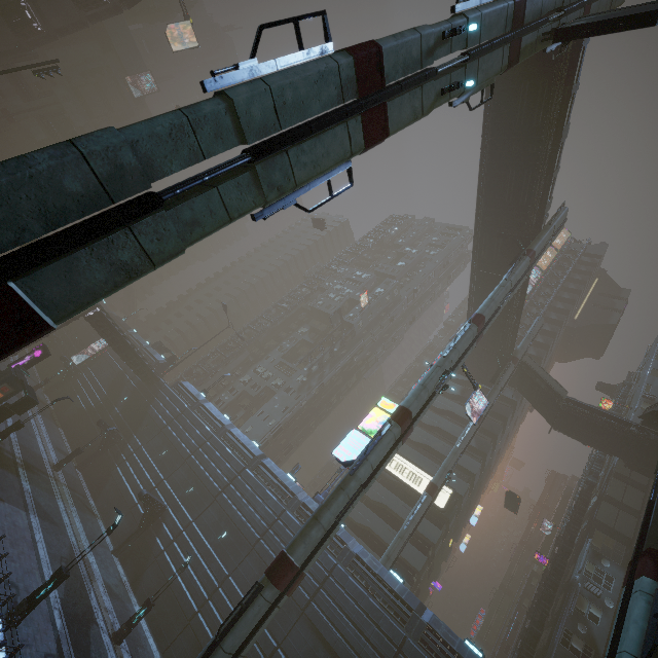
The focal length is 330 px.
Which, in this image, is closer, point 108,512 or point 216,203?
point 216,203

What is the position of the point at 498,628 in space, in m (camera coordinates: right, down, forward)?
(28.50, 50.50, 55.44)

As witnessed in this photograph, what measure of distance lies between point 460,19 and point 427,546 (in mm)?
41326

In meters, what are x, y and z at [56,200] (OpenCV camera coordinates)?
(-3.86, -1.81, 4.65)

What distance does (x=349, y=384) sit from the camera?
63375 mm

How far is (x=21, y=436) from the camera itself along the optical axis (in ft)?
98.2

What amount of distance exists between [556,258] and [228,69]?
225 feet

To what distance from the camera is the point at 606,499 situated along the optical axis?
32906 mm

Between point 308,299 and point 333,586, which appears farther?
point 308,299

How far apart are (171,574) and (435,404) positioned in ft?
114

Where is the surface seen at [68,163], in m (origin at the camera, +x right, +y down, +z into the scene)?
(-3.66, -2.32, 4.62)

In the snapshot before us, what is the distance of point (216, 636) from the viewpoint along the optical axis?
40.0 feet

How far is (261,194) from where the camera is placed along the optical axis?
7.02 meters

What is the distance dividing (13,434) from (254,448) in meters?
20.9

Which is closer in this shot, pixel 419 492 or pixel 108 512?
pixel 108 512

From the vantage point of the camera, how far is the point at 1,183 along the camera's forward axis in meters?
4.22

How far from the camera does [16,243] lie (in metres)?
4.51

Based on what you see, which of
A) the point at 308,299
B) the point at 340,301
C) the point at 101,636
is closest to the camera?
the point at 101,636

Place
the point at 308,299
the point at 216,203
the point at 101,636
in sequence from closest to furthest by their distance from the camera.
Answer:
the point at 216,203
the point at 101,636
the point at 308,299

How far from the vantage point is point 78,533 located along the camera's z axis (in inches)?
1011

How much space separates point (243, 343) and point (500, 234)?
157 ft

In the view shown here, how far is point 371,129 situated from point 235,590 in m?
30.4

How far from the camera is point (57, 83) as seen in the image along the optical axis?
6931 cm
